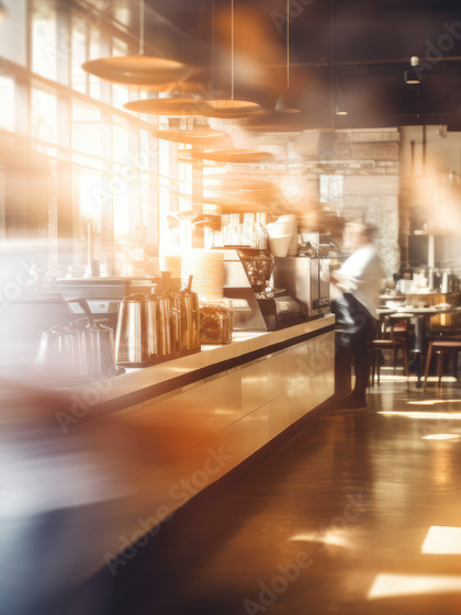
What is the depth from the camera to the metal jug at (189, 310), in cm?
418.0
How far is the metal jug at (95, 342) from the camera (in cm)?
309.6
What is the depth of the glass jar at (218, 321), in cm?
475.0
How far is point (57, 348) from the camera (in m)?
2.895
